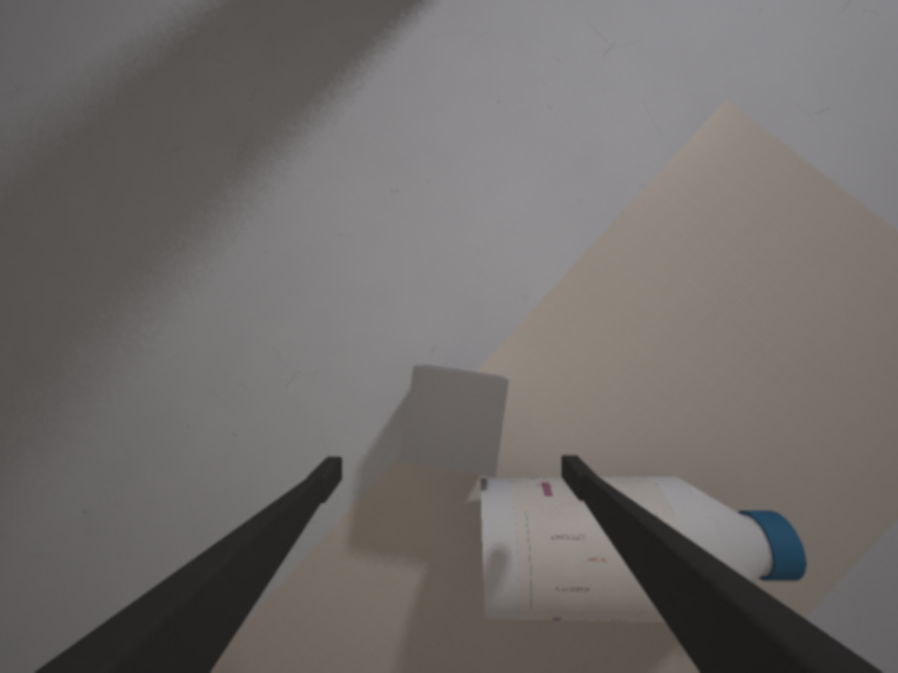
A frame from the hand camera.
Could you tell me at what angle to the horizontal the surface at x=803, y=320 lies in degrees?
0°.
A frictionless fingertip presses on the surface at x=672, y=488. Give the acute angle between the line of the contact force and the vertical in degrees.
75°.
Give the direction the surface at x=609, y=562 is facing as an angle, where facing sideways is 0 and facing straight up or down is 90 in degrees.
79°.
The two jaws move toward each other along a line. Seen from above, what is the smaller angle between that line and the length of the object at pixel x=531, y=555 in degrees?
1°.
